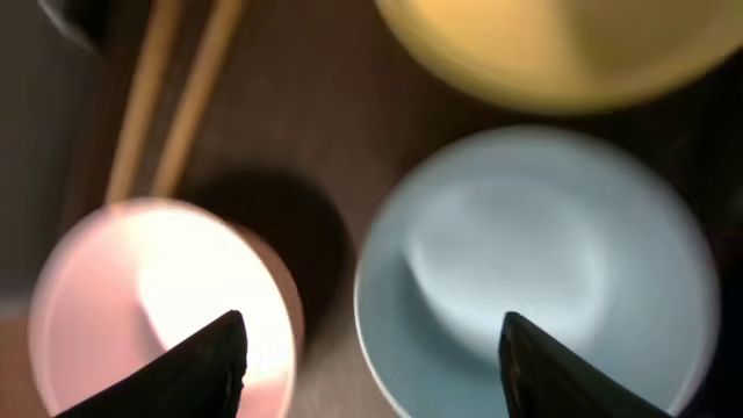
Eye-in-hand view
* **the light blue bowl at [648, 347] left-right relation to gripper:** right
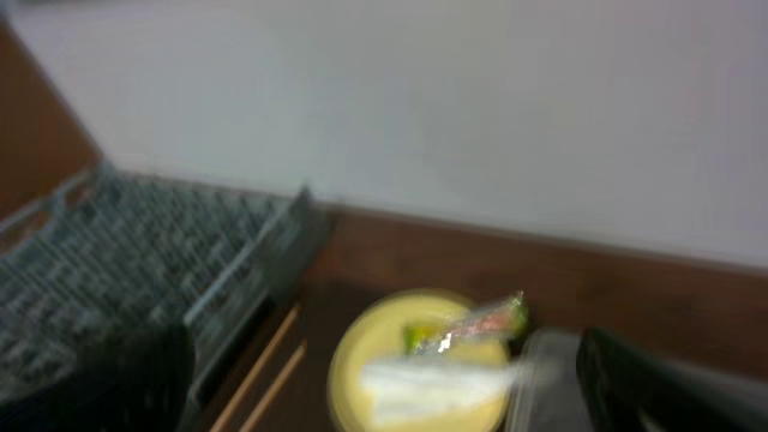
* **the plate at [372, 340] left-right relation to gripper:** left
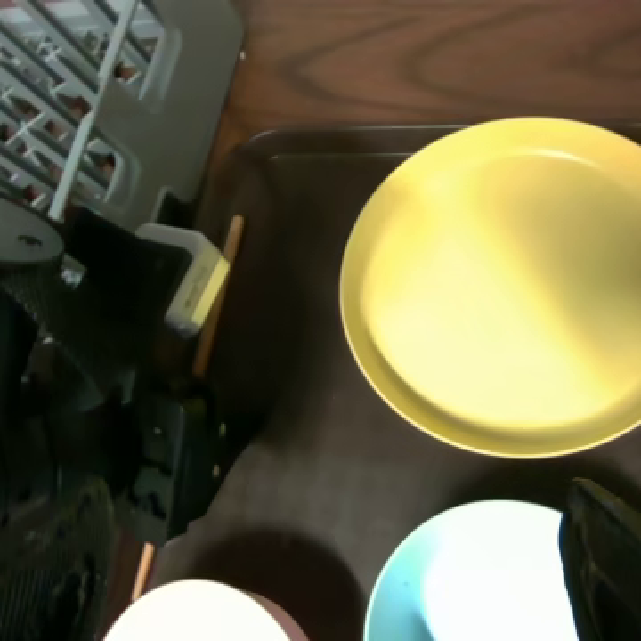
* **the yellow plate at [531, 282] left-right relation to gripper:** right
